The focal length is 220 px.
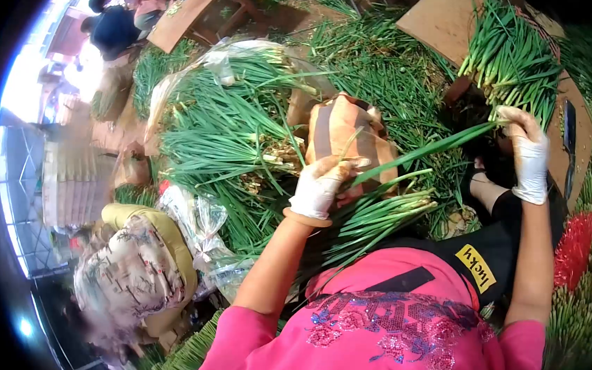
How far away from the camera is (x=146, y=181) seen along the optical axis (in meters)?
1.179

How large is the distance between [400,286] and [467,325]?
0.113 meters

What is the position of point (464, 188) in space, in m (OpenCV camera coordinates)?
(0.589, 0.010, 0.587)

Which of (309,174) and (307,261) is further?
(307,261)

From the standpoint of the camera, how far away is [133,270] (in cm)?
52.5

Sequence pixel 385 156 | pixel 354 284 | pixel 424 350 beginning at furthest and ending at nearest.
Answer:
pixel 385 156 > pixel 354 284 > pixel 424 350

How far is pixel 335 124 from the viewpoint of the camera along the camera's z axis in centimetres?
35.1

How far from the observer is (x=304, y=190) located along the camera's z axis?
0.313m

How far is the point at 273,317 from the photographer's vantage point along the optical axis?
303 mm

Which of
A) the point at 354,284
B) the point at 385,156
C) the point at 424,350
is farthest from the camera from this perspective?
the point at 385,156

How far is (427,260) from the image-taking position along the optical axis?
28.0 centimetres

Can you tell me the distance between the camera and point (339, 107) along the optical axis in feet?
1.188

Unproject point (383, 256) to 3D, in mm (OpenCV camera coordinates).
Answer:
(138, 115, 309)

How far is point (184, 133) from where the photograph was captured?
51.8 centimetres

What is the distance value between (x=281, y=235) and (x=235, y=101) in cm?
33.7

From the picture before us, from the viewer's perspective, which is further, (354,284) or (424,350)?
(354,284)

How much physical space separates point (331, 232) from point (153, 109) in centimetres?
65.6

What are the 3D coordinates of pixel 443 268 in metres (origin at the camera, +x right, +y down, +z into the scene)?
(0.237, 0.137, 0.269)

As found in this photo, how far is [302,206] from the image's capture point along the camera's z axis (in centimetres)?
30.8

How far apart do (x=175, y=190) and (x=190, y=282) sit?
0.360 metres

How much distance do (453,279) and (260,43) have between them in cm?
66.0

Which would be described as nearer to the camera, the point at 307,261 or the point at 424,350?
the point at 424,350

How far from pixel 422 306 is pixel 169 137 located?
0.681 meters
